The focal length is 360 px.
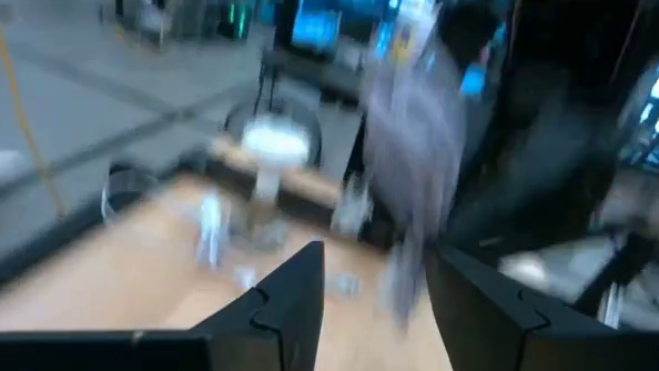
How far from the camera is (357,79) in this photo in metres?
0.979

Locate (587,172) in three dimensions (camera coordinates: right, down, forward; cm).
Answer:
(9.7, -0.5, 13.0)

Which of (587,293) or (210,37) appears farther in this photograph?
(210,37)

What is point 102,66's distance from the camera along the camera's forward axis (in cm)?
274.2

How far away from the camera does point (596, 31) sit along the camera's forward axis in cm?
13.4

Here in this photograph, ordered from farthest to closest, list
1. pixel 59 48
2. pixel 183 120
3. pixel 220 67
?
pixel 220 67, pixel 59 48, pixel 183 120

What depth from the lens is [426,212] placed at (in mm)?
111

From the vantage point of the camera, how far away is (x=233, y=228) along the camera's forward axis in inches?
21.55

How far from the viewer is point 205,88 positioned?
2.959 m

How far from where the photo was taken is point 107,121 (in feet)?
7.027

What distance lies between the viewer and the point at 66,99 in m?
2.218

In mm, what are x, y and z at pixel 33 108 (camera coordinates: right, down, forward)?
(-1649, -431, 2042)

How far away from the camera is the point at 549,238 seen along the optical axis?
0.145m

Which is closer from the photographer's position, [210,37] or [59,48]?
[59,48]

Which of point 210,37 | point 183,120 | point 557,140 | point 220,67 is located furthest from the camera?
point 210,37

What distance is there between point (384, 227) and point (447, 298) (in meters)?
0.530

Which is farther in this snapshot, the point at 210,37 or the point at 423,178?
the point at 210,37

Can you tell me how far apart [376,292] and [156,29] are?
366.5cm

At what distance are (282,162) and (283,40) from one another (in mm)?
600

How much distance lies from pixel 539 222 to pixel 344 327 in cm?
37.5

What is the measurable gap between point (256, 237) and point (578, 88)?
1.537 feet

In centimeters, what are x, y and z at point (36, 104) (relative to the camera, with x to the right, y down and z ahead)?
(-166.0, -45.6, 207.0)

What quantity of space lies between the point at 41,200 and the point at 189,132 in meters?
0.945
